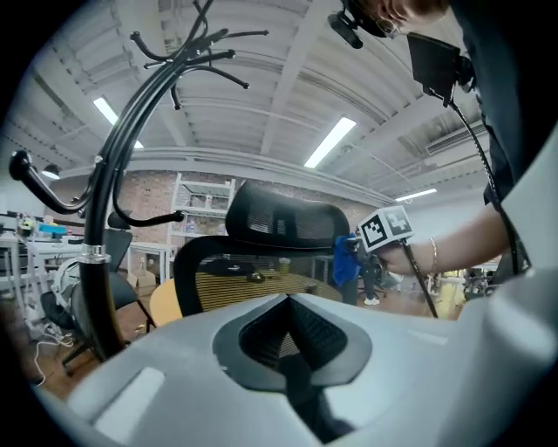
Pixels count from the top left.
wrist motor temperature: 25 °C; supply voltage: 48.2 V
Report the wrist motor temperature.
25 °C

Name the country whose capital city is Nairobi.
Kenya

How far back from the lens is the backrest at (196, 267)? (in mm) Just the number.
212

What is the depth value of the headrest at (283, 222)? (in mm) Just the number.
320

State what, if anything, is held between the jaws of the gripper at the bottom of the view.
Nothing can be seen between the gripper's jaws.

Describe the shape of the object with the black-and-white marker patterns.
It is shaped like a cube.

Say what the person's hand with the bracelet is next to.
The hand is next to a white cube with black-and-white square markers on it.

